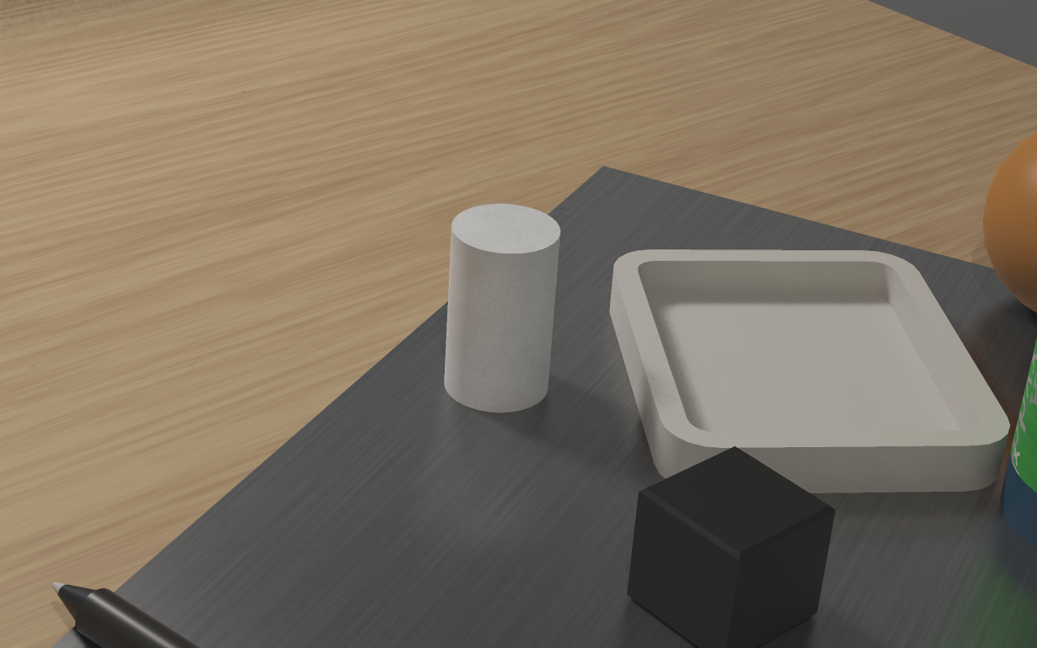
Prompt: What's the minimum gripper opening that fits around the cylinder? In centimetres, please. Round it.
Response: 3cm.

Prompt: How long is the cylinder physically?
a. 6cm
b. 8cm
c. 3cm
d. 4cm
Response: a.

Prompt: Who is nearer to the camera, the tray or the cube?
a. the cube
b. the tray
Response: a.

